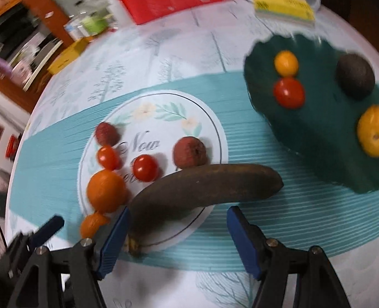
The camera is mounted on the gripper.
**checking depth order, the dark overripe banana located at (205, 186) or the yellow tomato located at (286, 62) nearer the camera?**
the dark overripe banana

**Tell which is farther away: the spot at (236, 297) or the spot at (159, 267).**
the spot at (159, 267)

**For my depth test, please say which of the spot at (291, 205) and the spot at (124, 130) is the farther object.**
the spot at (124, 130)

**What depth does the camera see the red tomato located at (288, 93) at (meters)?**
approximately 0.138 m

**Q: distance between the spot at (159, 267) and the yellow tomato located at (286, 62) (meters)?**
approximately 0.258 m

